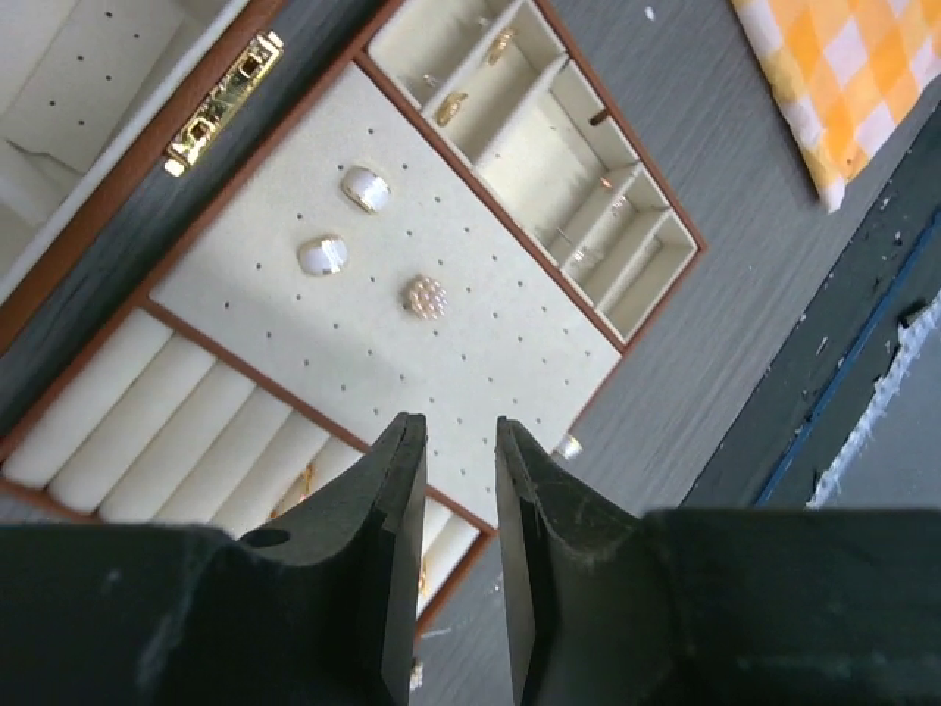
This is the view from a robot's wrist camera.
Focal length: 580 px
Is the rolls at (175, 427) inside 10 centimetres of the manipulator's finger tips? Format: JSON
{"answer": true}
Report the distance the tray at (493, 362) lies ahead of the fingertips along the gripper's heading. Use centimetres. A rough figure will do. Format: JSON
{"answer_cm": 5}
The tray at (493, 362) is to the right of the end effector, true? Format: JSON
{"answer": true}
